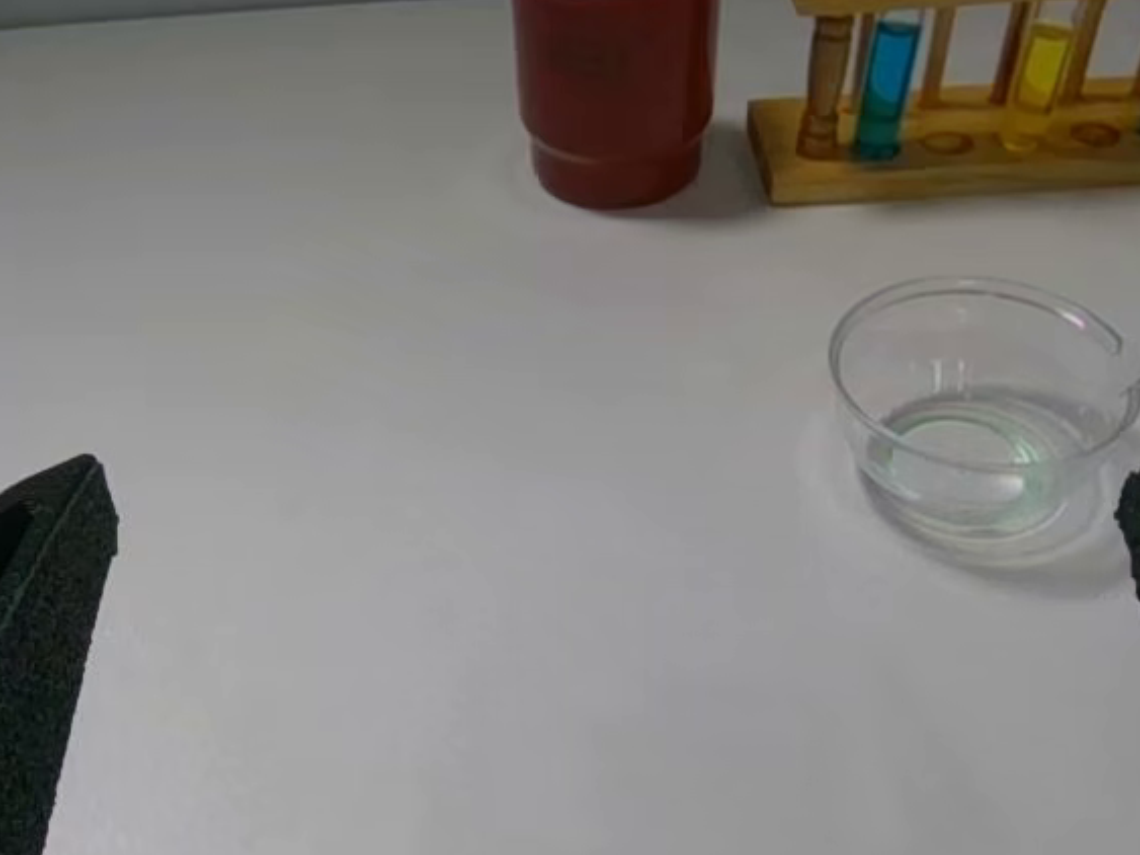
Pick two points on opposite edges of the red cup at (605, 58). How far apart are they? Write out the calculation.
Actual span ~ 7.2 cm
Edge pixels: (517, 58), (711, 58)
Span in the image = 711 - 517 = 194 px
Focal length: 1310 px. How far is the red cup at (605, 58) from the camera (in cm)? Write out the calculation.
Distance from the camera = focal length * actual span / span in the image = 1310 * 7.2 / 194 = 48.6 cm
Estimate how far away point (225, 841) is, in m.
0.33
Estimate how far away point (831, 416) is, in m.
0.43
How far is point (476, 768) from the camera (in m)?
0.34
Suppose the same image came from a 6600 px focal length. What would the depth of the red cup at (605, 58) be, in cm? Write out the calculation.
Distance from the camera = focal length * actual span / span in the image = 6600 * 7.2 / 194 = 244.9 cm
